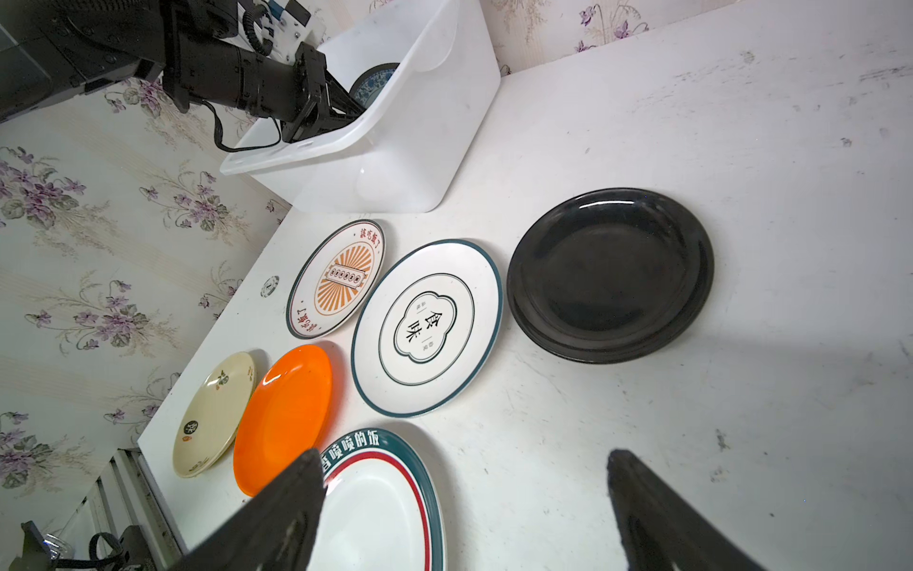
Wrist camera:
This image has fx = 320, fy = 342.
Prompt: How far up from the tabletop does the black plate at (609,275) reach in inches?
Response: ~0.7 in

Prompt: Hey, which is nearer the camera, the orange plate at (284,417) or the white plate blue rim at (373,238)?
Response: the orange plate

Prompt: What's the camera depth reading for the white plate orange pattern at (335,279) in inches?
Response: ~18.0 in

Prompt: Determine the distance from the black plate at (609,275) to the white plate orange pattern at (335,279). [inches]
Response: ~14.2 in

